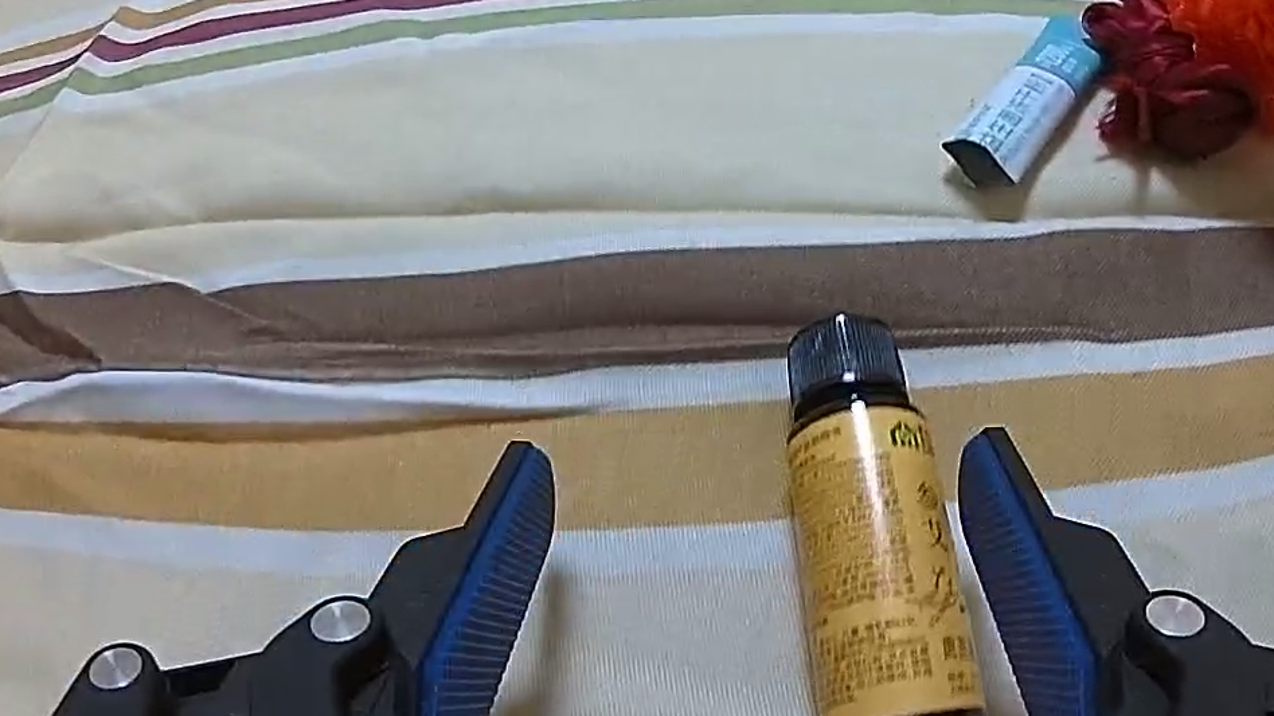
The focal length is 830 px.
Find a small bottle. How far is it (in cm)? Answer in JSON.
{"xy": [895, 679], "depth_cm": 9.7}
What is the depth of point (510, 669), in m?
0.113
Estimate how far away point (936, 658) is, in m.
0.099
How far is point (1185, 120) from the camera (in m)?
0.182
